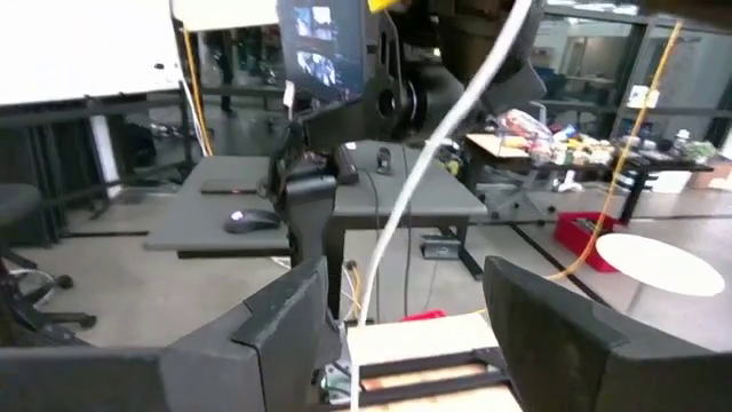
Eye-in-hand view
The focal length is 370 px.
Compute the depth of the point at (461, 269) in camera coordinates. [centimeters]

250 cm.

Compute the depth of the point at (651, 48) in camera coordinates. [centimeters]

358 cm.

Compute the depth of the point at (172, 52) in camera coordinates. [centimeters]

263 cm.

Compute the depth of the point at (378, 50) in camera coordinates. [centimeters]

25 cm.

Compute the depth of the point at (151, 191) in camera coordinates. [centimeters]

309 cm.

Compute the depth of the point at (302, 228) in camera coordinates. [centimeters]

48 cm.

